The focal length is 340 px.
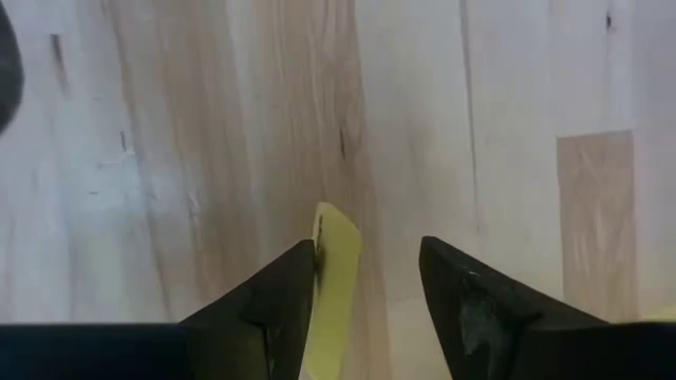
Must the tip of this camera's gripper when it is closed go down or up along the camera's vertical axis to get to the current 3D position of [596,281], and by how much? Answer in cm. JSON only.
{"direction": "down", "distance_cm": 2.3}

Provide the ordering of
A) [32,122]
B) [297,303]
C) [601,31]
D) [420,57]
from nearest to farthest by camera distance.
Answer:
[297,303], [32,122], [420,57], [601,31]

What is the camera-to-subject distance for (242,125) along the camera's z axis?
0.377 feet

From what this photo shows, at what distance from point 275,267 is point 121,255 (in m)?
0.06

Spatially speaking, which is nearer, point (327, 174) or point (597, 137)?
point (327, 174)

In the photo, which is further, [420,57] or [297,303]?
[420,57]

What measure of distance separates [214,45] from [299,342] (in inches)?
3.72

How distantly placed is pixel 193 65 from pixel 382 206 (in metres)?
0.08

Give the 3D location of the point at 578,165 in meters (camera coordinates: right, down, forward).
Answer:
(0.108, -0.013, 0.154)

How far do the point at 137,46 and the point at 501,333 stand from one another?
0.410 ft

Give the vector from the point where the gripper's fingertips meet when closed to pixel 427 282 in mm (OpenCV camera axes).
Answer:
(15, 7, -9)

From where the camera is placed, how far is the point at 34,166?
0.328 feet

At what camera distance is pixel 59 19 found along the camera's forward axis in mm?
100

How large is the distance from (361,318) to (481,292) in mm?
68

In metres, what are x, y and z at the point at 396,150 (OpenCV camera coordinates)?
(0.021, -0.016, 0.130)

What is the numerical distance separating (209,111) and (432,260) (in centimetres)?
8.4

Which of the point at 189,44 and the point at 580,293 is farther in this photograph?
the point at 580,293

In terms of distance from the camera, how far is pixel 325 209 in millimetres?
123

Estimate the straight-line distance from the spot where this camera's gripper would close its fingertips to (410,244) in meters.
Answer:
0.03

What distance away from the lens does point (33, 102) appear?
9.9 centimetres

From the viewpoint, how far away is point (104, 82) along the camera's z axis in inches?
4.07

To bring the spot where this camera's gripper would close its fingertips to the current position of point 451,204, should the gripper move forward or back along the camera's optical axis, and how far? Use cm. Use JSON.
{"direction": "forward", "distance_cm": 2.8}

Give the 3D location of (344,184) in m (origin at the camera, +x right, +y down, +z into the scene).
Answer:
(0.002, -0.003, 0.125)

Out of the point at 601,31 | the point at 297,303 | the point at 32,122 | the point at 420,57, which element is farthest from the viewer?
the point at 601,31

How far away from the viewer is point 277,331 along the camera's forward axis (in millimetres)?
64

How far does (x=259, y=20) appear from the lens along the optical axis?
0.375ft

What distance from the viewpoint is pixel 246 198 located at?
0.12m
